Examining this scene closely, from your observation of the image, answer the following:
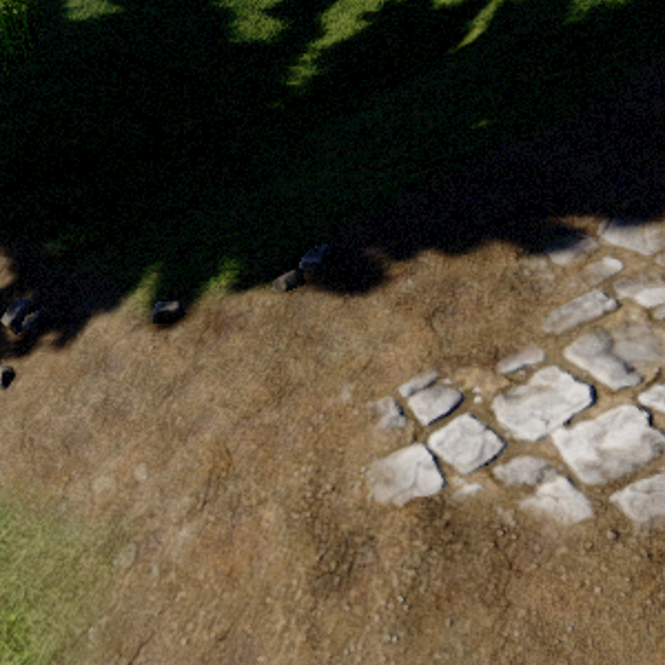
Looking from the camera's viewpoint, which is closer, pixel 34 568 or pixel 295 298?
pixel 34 568

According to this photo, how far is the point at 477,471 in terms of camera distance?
3.17m

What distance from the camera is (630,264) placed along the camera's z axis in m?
3.82

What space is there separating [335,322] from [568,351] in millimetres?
1232

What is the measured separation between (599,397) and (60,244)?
4.37 m

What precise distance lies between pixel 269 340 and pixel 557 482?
175 cm

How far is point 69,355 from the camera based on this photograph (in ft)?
15.0

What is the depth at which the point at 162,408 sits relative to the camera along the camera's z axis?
3903 mm

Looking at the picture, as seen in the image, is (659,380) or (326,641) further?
(659,380)

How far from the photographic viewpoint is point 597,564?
2.78 metres

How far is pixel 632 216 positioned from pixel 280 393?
2170mm

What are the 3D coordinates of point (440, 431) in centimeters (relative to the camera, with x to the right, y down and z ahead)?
(47, 45, 336)

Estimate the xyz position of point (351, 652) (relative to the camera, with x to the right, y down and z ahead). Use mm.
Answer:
(54, 1206, 2760)

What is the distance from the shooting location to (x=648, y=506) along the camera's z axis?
114 inches

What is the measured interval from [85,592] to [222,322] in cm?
173

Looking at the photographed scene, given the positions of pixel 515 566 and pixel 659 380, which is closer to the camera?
pixel 515 566

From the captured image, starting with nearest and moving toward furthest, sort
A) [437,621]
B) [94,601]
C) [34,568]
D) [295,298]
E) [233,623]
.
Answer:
[437,621]
[233,623]
[94,601]
[34,568]
[295,298]

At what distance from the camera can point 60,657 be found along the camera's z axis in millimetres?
3094

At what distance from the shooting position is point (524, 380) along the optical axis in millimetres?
3455

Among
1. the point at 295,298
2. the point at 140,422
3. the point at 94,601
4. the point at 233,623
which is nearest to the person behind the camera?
the point at 233,623

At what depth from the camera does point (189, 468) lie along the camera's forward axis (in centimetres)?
356

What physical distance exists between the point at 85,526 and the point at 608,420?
2520mm

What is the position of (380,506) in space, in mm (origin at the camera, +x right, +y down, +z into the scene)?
(188, 752, 3165)
